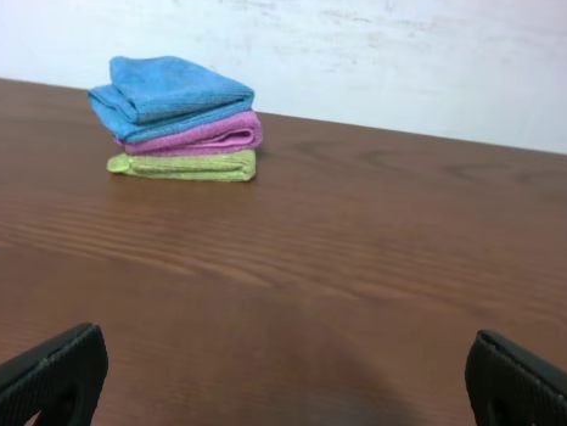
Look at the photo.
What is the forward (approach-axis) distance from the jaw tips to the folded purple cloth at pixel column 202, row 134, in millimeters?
345
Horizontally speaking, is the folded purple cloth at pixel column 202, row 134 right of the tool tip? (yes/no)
No.
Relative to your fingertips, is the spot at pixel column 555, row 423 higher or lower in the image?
Lower.
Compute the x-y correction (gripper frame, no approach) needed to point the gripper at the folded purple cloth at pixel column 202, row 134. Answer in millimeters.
left: 88 / down: 45
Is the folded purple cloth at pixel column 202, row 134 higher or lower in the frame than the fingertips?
Higher.
